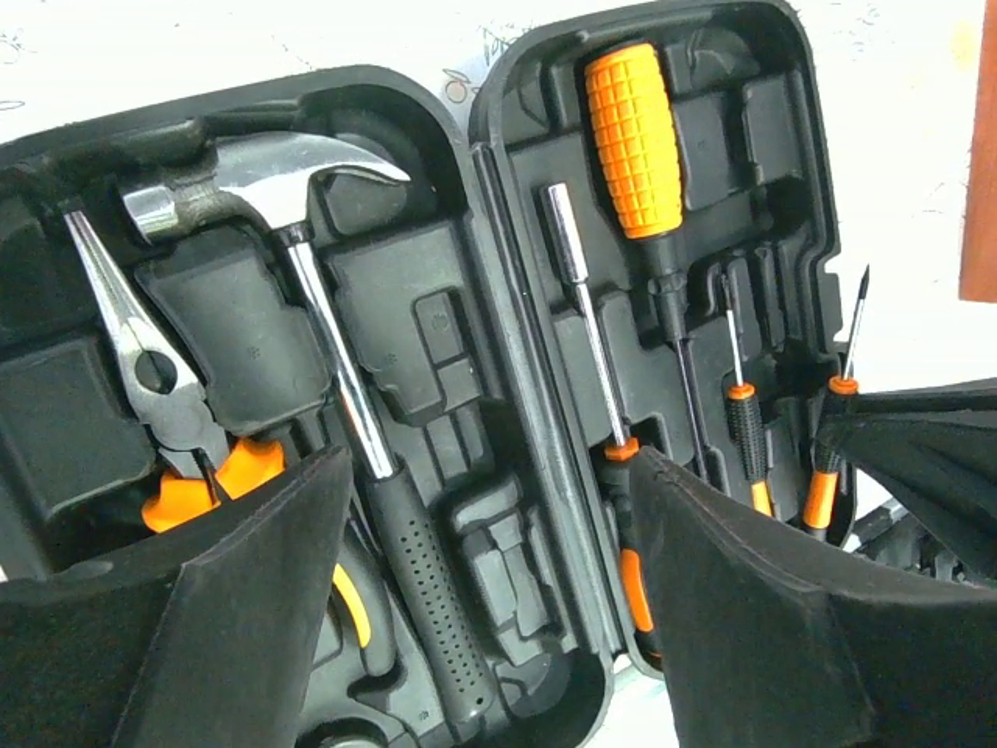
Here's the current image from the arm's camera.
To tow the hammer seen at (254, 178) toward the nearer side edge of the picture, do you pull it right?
no
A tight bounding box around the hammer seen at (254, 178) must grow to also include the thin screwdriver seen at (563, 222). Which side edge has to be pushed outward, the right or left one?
right
